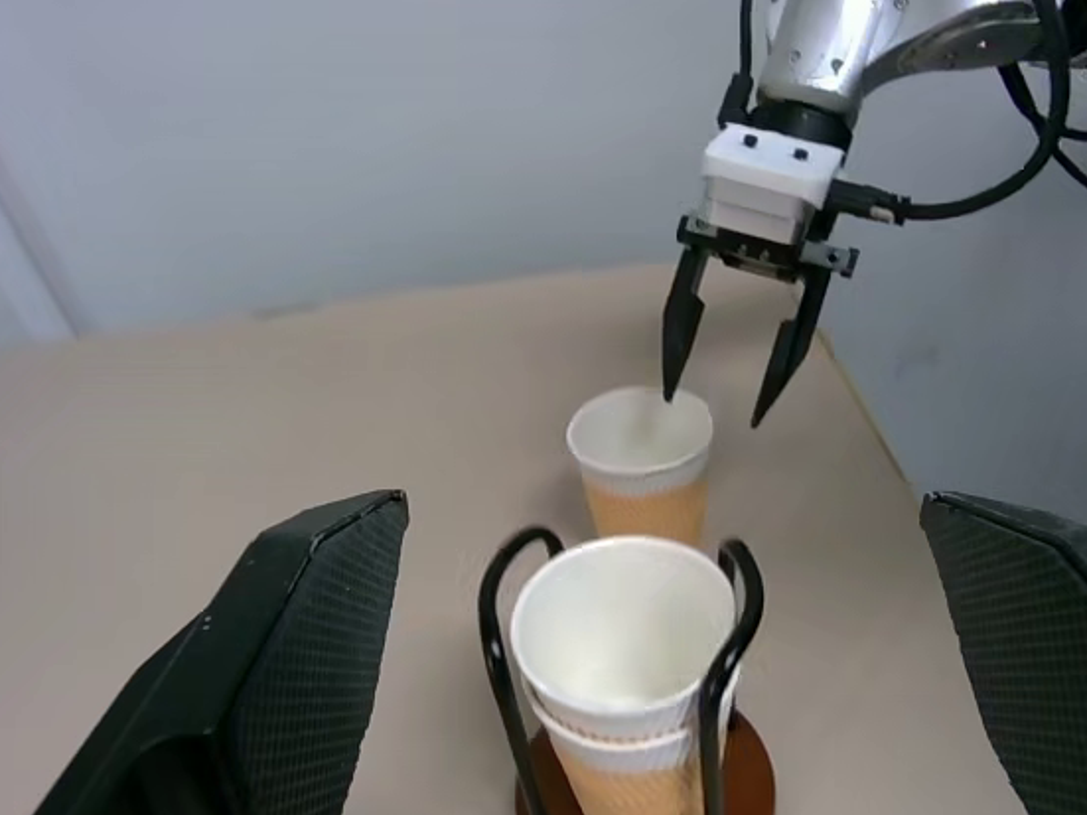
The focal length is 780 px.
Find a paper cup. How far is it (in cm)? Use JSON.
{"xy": [636, 444], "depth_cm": 40.8}
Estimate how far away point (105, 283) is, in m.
0.859
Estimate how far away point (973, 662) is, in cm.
9.1
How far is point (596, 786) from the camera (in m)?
0.266
